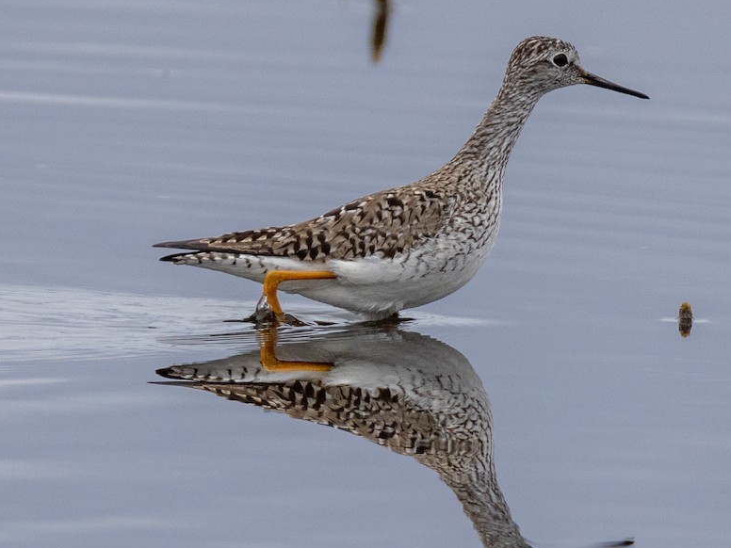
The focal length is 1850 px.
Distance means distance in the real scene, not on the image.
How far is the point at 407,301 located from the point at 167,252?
233cm

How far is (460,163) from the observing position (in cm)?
1220

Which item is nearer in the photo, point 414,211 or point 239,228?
point 414,211

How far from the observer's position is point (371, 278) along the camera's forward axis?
1122 centimetres

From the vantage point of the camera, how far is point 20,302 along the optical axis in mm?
11435

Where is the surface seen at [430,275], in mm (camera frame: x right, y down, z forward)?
(392, 9, 11262)

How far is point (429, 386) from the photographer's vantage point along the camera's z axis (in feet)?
32.7

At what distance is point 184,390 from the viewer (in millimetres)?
9751

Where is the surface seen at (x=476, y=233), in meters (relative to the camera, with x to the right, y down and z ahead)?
(0.68, -0.25, 11.47)

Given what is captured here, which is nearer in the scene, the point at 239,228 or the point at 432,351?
the point at 432,351

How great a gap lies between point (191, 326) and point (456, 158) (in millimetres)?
2221

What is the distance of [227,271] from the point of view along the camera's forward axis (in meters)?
11.5

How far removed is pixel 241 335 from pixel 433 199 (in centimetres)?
152

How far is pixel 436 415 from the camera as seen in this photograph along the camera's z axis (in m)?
9.44

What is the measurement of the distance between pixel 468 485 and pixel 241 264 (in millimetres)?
3215

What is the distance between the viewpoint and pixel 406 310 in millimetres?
12165

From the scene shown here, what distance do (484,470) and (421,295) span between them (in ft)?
9.39

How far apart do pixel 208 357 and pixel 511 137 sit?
3012 mm

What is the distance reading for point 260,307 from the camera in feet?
38.0

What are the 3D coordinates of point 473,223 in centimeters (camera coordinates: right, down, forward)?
(67, -31, 1149)
